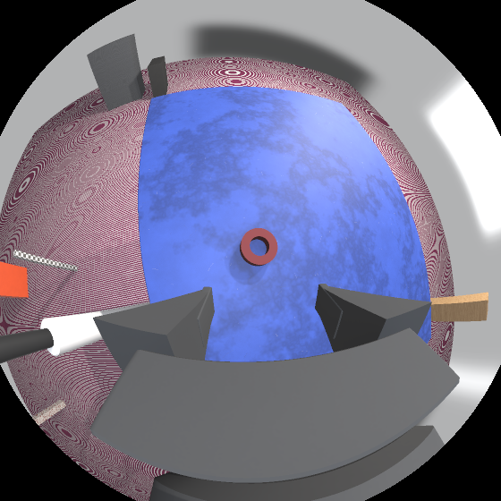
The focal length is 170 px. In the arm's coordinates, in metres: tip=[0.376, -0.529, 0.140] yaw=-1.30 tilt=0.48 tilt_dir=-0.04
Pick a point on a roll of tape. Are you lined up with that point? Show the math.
Roll of tape: pixel (266, 240)
Going straight down, the gripper lands at: (237, 291)
Offset right in the picture ~ 0.046 m
Offset up in the picture ~ 0.082 m
Picture right, in the arm's axes = (cos(yaw), sin(yaw)) = (cos(-1.30), sin(-1.30)) = (0.267, -0.964)
Picture up, in the arm's axes = (-sin(yaw), cos(yaw)) = (0.964, 0.267)
Move = offset right * picture right + offset up * picture up = 0.046 * (0.267, -0.964) + 0.082 * (0.964, 0.267) = (0.091, -0.022) m
Goal = tip + move = (0.376, -0.529) + (0.091, -0.022) = (0.467, -0.551) m
Distance to move = sqrt(0.091**2 + (-0.022)**2) = 0.094 m
Lined up (within 0.02 m)? 0.094 >= 0.02, so no
